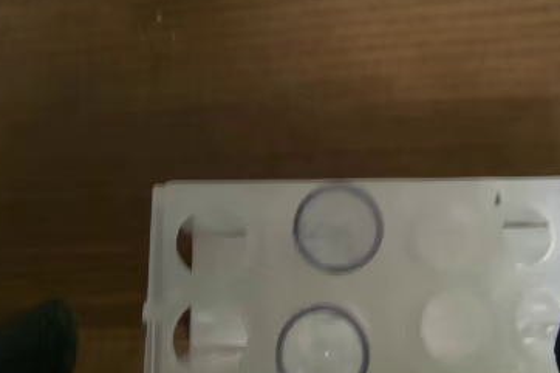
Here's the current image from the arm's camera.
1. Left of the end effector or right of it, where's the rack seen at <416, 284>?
For the rack seen at <416, 284>, it's right.
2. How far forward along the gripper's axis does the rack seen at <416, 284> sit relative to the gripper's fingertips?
1.4 inches.
